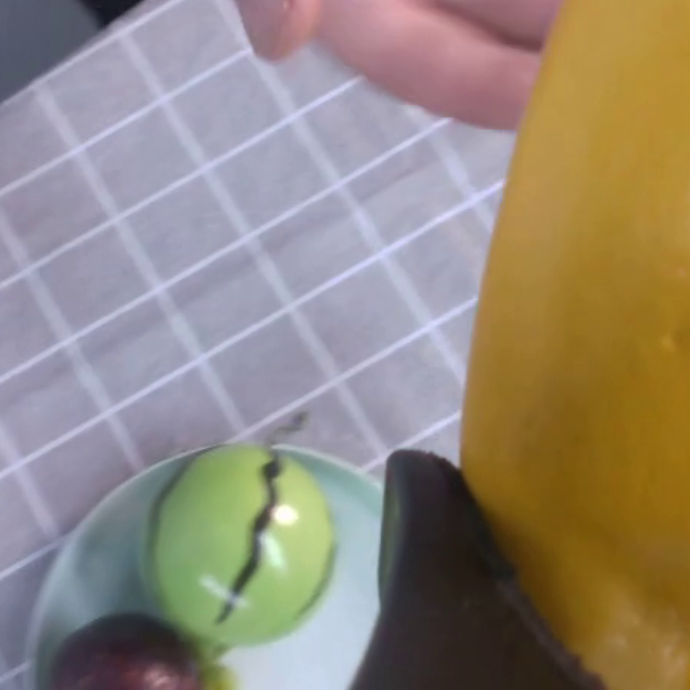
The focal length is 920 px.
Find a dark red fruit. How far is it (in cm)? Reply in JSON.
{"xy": [127, 651], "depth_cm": 35.4}
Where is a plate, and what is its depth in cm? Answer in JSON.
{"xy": [92, 582], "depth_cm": 40.9}
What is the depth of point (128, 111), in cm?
45.8
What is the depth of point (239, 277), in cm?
43.5
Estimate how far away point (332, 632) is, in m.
0.399
